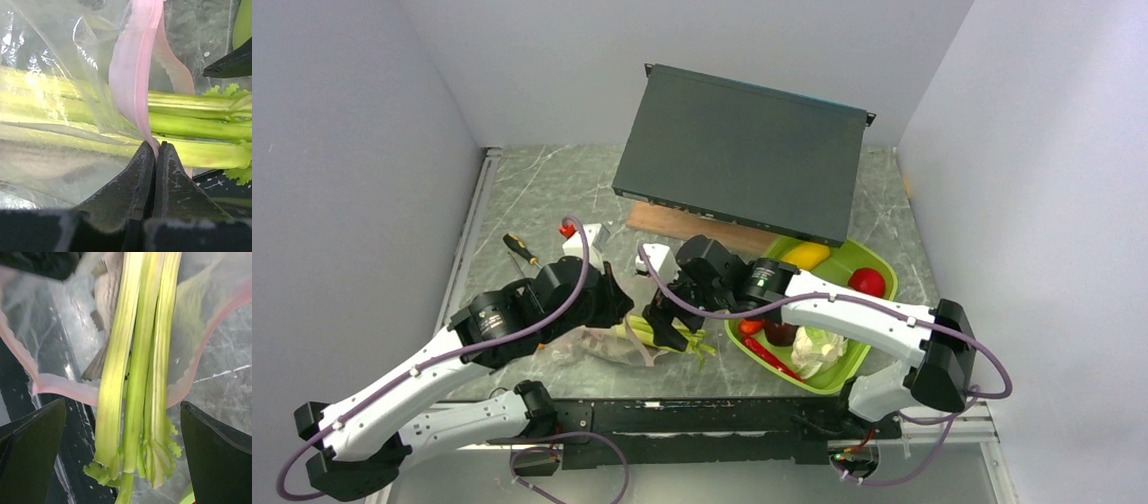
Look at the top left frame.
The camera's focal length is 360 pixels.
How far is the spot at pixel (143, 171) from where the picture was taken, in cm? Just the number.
10.7
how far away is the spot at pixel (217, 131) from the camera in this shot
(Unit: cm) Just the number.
25.5
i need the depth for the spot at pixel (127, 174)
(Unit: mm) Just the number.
105
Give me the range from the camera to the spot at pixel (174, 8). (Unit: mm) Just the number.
389
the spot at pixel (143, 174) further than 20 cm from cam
nope
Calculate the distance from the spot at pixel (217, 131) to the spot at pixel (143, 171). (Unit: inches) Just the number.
6.3
